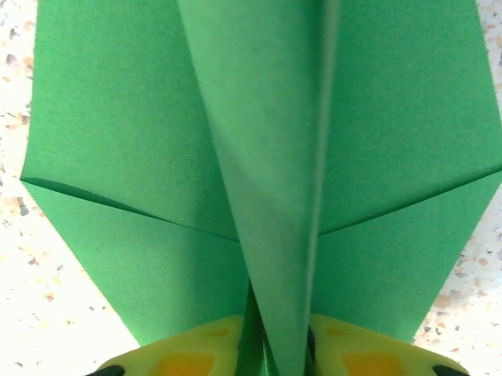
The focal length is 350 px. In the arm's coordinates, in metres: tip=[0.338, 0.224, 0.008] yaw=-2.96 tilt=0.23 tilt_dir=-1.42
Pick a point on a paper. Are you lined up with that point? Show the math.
Paper: pixel (167, 154)
Spot straight below the gripper: (275, 330)
Error right in the picture ≈ -0.025 m
Error up in the picture ≈ 0.048 m
Picture right, in the arm's axes = (cos(yaw), sin(yaw)) = (cos(-2.96), sin(-2.96)) = (-0.984, -0.181)
Picture up, in the arm's axes = (-sin(yaw), cos(yaw)) = (0.181, -0.984)
Move = error right × picture right + error up × picture up = -0.025 × (-0.984, -0.181) + 0.048 × (0.181, -0.984) = (0.033, -0.043) m
New position = tip + move = (0.338, 0.224) + (0.033, -0.043) = (0.371, 0.181) m
Length of the move = √(0.033² + (-0.043)²) = 0.054 m
Lined up (within 0.02 m)? 0.054 ≥ 0.02, so no
